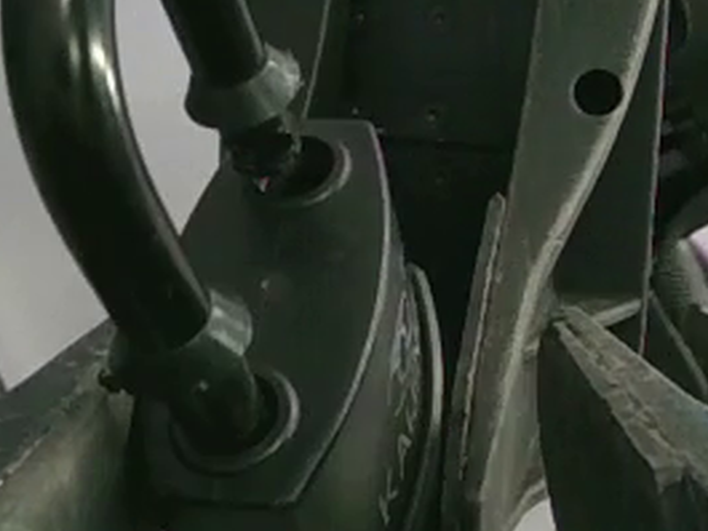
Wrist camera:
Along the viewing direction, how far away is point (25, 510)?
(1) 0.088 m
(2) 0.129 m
1
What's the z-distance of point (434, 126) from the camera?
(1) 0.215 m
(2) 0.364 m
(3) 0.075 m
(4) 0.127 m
1
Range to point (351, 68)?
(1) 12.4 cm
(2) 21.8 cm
2
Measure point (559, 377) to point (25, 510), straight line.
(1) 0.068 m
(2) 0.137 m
1
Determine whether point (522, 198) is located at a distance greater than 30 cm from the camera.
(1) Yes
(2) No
2
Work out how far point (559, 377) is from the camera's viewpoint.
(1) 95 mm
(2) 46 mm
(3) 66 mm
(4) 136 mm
4
